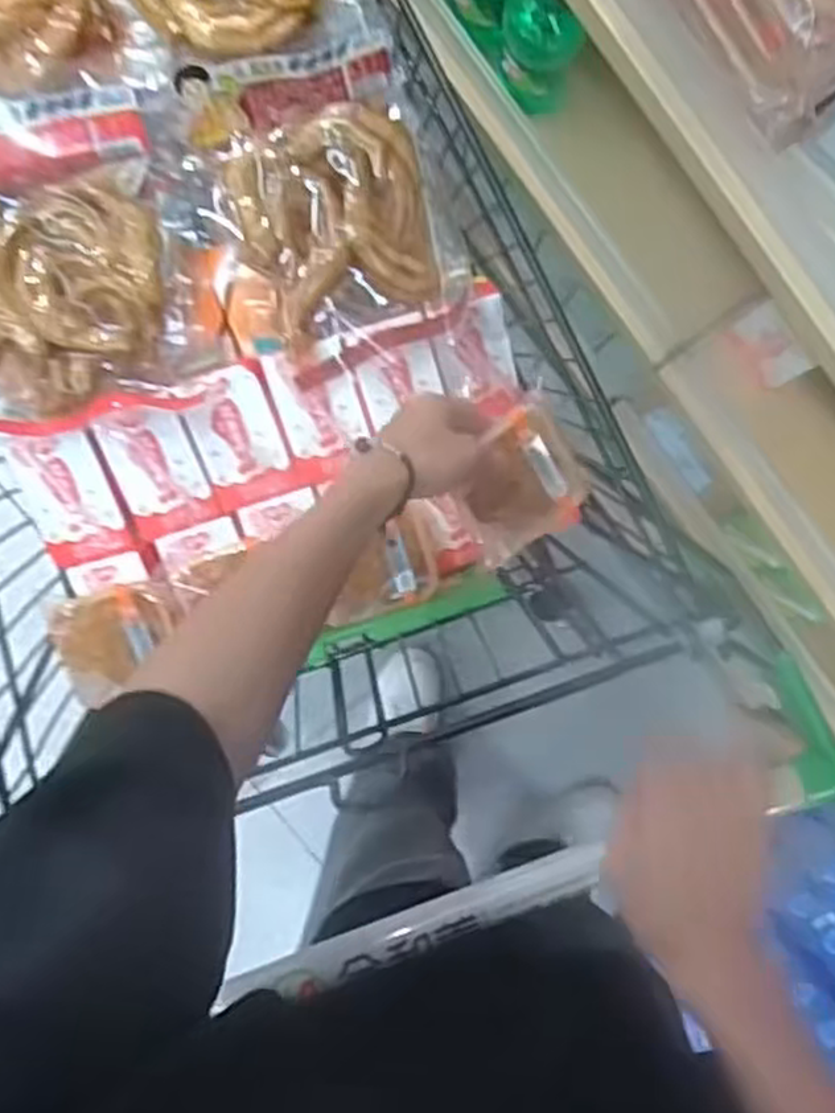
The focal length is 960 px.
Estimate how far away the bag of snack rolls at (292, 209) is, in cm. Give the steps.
Opposite edges: (197, 65), (304, 353)
True size ≈ 23.3 cm
Size in the image = √((304 - 197)² + (353 - 65)²) = 307 px
Distance from the camera = focal length · true size / size in the image = 960 · 23.3 / 307 = 72.9 cm
